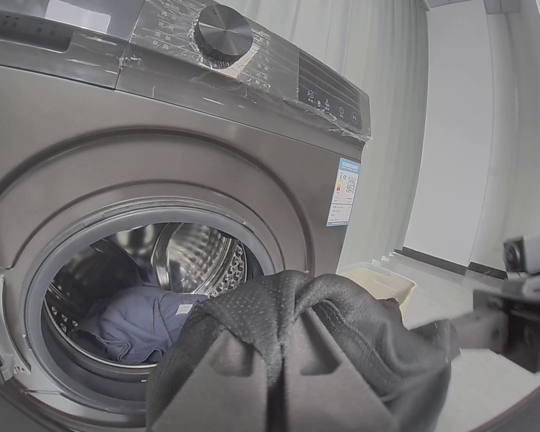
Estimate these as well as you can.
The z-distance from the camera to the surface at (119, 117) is 0.160m.
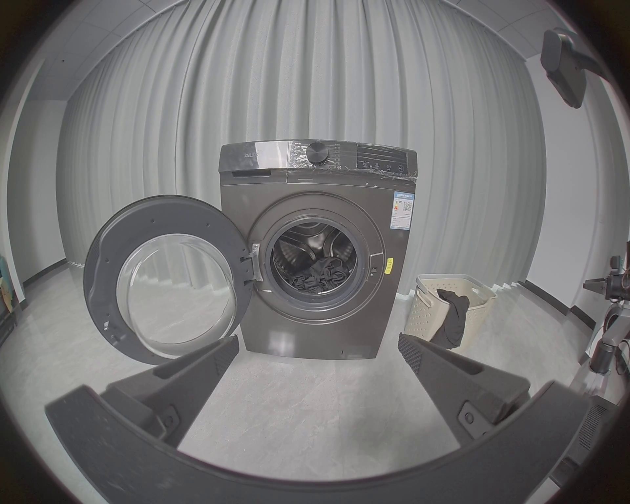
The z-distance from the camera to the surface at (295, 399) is 0.514m.
